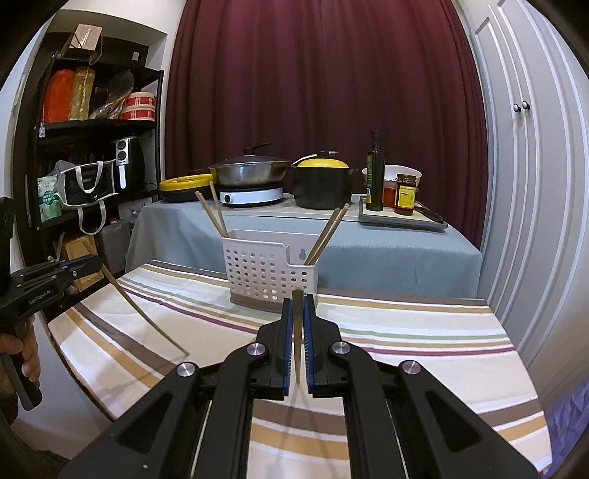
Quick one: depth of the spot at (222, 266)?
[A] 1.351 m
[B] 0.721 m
[B] 0.721 m
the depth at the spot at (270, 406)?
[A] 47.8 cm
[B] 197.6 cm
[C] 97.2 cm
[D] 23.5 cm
[D] 23.5 cm
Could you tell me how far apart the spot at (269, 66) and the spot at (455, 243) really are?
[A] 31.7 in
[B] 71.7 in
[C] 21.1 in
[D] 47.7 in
[D] 47.7 in
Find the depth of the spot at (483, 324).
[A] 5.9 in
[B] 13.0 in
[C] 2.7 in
[B] 13.0 in
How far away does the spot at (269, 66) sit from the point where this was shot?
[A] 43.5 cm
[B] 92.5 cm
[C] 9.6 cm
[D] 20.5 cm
[B] 92.5 cm
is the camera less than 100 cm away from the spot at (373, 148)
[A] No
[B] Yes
[B] Yes
